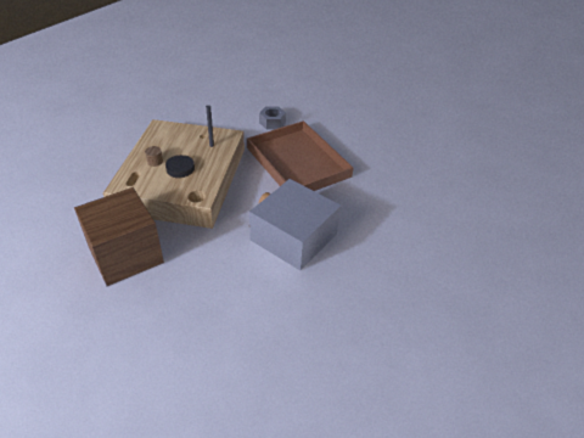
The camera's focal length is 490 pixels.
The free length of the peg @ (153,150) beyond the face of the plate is 16 mm.
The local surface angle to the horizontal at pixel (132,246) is 90 deg.
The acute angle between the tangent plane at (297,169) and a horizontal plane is 0 deg.
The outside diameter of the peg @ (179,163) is 33 mm.
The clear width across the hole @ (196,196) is 20 mm.
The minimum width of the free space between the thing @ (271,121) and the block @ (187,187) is 55 mm.
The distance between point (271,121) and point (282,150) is 53 mm.
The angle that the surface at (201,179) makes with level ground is 0 deg.
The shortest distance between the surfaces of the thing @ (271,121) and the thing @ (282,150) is 16 mm.
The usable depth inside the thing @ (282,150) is 13 mm.
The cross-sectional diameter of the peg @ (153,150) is 18 mm.
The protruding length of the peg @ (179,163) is 8 mm.
